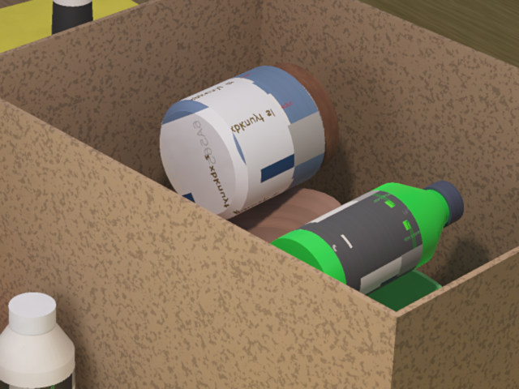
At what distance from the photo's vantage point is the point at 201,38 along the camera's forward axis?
1483mm

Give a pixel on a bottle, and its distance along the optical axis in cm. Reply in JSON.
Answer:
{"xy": [376, 234], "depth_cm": 126.4}

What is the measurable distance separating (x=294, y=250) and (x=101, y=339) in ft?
0.472

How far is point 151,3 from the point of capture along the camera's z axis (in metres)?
1.430

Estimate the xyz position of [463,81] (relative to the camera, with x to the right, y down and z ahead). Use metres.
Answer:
(0.143, -0.079, 1.395)

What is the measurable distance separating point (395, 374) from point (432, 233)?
214 millimetres

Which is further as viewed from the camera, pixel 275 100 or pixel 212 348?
pixel 275 100

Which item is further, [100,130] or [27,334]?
[100,130]

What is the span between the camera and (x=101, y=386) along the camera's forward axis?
4.284ft

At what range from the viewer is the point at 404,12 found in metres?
3.999

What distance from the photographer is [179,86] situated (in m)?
1.486

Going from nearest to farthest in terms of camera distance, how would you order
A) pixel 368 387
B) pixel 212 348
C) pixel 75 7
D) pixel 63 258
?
1. pixel 368 387
2. pixel 212 348
3. pixel 63 258
4. pixel 75 7

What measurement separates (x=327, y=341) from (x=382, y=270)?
0.150 meters

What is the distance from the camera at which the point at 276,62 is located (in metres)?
1.529

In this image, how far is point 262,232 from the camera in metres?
1.389

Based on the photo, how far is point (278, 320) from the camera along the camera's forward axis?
1.151 metres

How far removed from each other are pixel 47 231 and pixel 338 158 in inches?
11.86

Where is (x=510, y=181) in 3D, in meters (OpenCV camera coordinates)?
(0.176, -0.009, 1.394)
